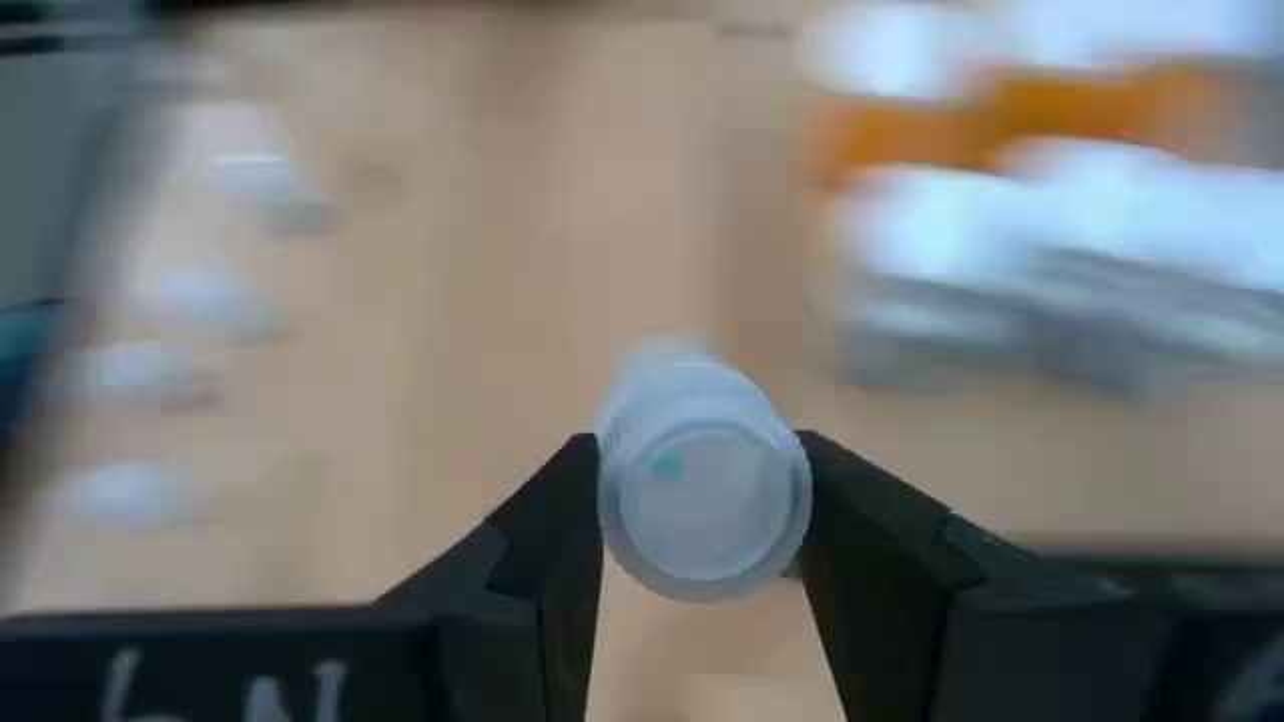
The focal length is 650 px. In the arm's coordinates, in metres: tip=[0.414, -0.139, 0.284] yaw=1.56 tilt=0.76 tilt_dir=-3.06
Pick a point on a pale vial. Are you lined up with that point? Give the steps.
Pale vial: at (695, 494)
Where the gripper would land if it went straight down: (703, 472)
Error right in the picture ≈ -0.001 m
Error up in the picture ≈ -0.006 m
Picture right, in the arm's axes = (cos(yaw), sin(yaw)) = (cos(1.56), sin(1.56)) = (0.011, 1.000)
Picture up, in the arm's axes = (-sin(yaw), cos(yaw)) = (-1.000, 0.011)
Move = error right * picture right + error up * picture up = -0.001 * (0.011, 1.000) + (-0.006) * (-1.000, 0.011) = (0.006, -0.001) m
Goal = tip + move = (0.414, -0.139) + (0.006, -0.001) = (0.420, -0.140) m
Length of the move = sqrt(0.006^2 + (-0.001)^2) = 0.006 m
Lined up (within 0.02 m)? 0.006 < 0.02, so yes
